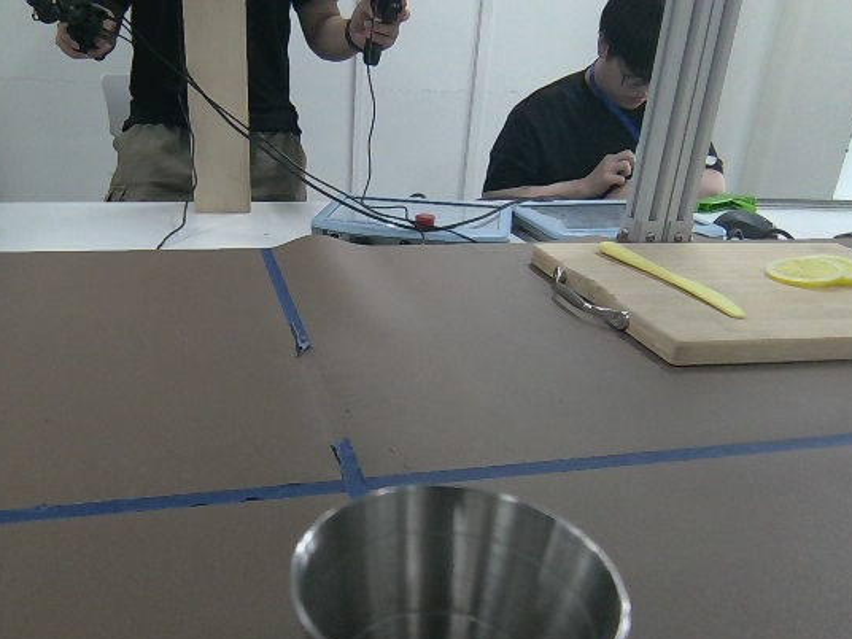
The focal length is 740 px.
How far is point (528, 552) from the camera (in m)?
0.128
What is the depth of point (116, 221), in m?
1.167
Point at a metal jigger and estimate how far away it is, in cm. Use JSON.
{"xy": [463, 612], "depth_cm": 13.7}
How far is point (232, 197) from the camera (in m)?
1.242
